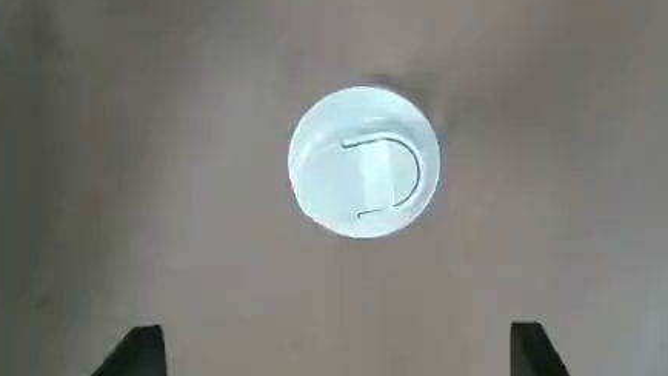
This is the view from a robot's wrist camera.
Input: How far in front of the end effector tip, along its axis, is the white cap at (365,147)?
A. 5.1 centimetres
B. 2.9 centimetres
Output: A
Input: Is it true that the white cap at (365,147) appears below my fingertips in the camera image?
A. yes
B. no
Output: B
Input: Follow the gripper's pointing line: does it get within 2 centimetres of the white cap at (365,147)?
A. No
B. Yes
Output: A
